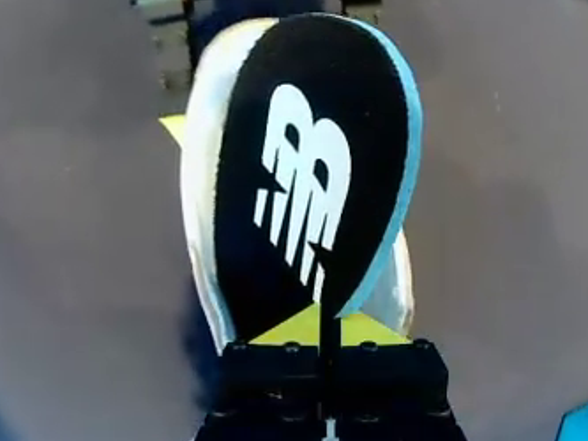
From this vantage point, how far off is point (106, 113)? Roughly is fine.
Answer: Approximately 9 inches
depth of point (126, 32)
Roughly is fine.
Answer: Approximately 9 inches
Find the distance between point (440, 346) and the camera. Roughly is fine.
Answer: Approximately 10 inches
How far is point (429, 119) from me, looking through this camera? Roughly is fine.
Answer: Approximately 9 inches
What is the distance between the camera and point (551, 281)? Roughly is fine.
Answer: Approximately 10 inches
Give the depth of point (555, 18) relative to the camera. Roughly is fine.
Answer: Approximately 8 inches
